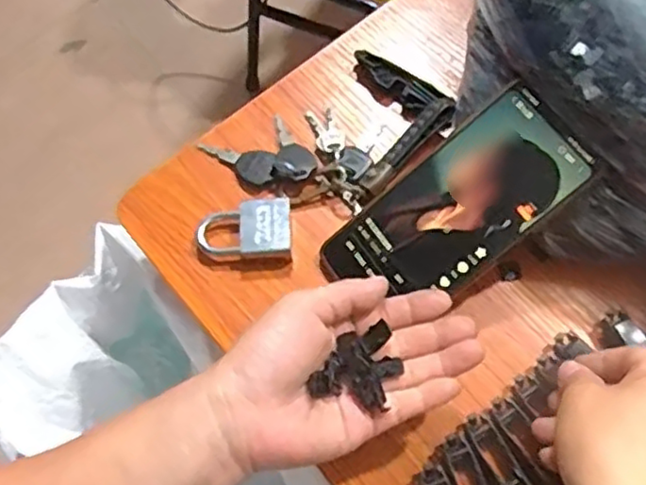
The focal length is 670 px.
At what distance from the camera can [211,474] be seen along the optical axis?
11.93 inches

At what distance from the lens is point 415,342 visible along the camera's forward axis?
0.354 meters

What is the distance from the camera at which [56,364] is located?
49.9 cm

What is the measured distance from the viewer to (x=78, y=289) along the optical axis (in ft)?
1.639

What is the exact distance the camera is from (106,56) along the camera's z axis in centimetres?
127.0

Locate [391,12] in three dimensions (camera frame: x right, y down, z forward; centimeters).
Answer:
(5.3, -17.5, 51.0)

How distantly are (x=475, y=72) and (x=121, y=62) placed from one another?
0.974 meters

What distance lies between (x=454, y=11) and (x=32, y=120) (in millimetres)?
961

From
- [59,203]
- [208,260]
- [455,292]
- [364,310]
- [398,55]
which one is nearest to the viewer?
[364,310]

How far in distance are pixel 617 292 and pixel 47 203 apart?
3.531ft

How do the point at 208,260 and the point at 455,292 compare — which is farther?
the point at 208,260

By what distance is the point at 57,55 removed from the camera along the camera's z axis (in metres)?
1.283

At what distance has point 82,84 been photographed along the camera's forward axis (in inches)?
49.76

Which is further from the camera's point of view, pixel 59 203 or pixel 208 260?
pixel 59 203

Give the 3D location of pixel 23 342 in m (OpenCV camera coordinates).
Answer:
(-0.213, 0.071, 0.483)

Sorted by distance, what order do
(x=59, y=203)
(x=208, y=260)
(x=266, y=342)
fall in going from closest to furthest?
1. (x=266, y=342)
2. (x=208, y=260)
3. (x=59, y=203)

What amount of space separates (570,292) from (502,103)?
5.04 inches

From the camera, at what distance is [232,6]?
4.627ft

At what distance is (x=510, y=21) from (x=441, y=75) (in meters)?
0.092

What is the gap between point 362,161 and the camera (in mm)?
455

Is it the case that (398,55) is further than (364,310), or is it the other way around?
(398,55)

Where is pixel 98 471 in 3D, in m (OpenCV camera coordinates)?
(-0.100, 0.102, 0.303)
